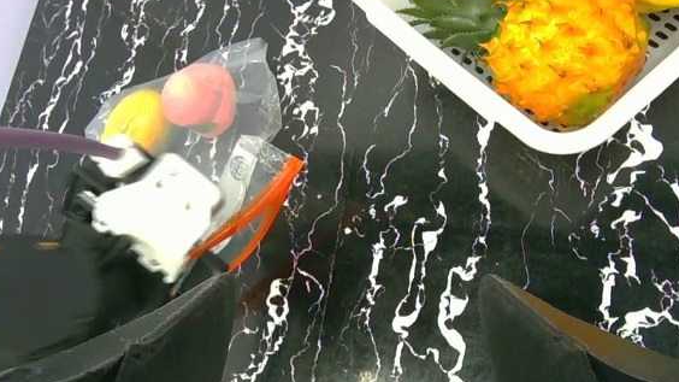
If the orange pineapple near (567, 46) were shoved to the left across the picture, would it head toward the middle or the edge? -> The middle.
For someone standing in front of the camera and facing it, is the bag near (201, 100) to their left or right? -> Right.
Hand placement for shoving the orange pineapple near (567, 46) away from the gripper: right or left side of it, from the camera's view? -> Left.
